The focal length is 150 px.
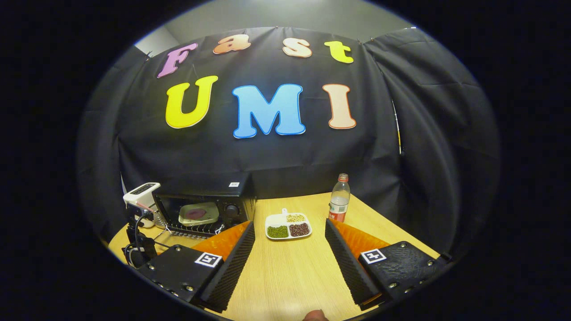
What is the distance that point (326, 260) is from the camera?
11.10 inches

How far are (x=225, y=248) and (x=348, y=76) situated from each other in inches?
37.30

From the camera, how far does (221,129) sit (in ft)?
1.891

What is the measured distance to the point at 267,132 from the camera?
1.995 feet

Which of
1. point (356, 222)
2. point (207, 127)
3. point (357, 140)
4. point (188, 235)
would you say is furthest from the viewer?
point (357, 140)

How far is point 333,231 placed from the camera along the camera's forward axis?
4.45 inches

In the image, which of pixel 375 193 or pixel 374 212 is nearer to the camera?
pixel 374 212

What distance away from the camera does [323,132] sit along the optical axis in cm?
65.4

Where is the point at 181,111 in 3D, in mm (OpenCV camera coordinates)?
(-524, -295, 521)

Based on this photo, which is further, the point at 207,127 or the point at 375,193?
the point at 375,193

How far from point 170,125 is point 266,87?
1.752 ft

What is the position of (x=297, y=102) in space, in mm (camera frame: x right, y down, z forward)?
(50, -323, 608)

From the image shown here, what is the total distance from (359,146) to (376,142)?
0.137m

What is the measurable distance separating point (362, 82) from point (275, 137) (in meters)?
0.679

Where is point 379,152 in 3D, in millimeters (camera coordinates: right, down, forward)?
(551, -74, 711)

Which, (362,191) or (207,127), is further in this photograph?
(362,191)

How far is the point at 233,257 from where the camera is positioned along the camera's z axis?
74 millimetres

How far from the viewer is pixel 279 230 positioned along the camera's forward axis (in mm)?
430

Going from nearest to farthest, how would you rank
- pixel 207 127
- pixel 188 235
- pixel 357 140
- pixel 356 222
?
pixel 188 235
pixel 356 222
pixel 207 127
pixel 357 140

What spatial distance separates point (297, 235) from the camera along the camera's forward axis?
0.395 meters

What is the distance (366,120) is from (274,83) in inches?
21.52

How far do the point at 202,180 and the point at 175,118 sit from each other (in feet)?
1.318

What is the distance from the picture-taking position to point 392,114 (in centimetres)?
66.2
